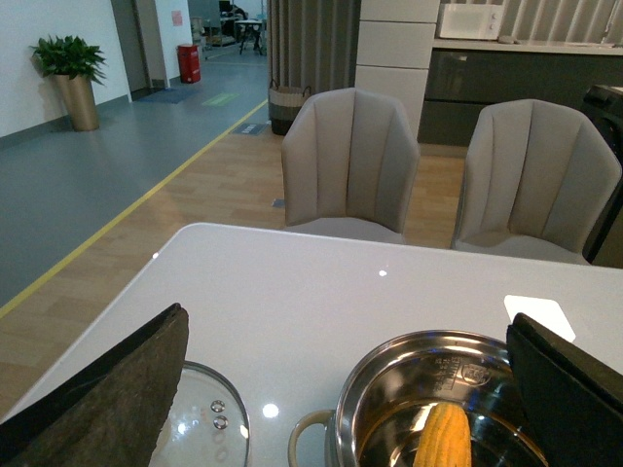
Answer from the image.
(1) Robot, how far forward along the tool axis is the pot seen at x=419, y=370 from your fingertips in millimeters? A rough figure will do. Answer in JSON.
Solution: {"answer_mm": 192}
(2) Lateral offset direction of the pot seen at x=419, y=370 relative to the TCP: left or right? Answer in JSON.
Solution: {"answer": "right"}
